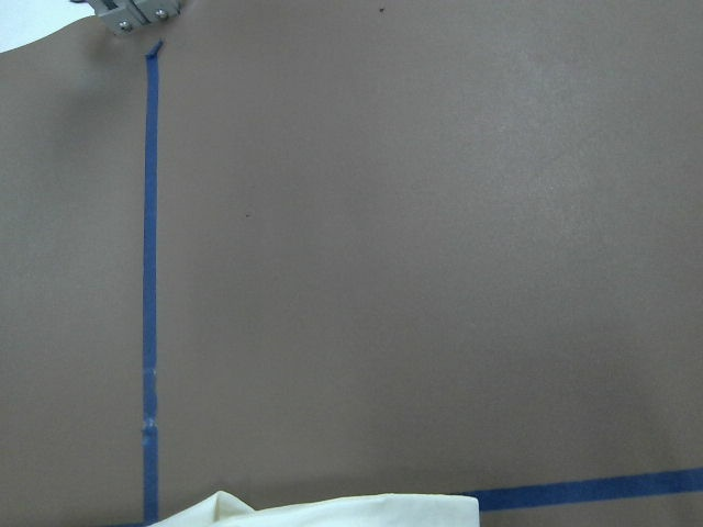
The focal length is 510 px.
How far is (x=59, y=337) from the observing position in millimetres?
352

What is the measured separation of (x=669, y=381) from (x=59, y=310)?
1.251ft

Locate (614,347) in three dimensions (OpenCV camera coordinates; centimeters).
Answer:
(13.6, 4.4, 26.3)

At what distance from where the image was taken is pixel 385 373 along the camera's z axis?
28.9 cm

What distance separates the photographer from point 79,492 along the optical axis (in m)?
0.32

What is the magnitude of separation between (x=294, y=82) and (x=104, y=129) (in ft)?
0.52

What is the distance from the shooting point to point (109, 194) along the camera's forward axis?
1.242ft

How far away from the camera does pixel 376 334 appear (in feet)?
0.97

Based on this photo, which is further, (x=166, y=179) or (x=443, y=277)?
(x=166, y=179)

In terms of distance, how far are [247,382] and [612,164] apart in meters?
0.25

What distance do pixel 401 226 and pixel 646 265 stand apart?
0.14 m

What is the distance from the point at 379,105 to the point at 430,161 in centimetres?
5.6

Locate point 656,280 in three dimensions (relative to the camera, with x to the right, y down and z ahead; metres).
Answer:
(0.160, 0.010, 0.268)

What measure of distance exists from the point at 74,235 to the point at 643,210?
378mm

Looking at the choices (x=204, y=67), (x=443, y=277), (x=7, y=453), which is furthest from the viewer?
(x=204, y=67)

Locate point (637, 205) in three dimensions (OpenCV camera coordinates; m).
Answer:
(0.158, -0.031, 0.281)

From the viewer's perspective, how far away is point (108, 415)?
32.5cm

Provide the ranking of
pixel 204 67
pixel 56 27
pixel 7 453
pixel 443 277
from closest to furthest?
pixel 443 277, pixel 7 453, pixel 204 67, pixel 56 27

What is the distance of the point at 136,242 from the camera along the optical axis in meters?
0.36

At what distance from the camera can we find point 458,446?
10.57 inches

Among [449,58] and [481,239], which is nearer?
[481,239]

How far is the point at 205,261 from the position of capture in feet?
1.12
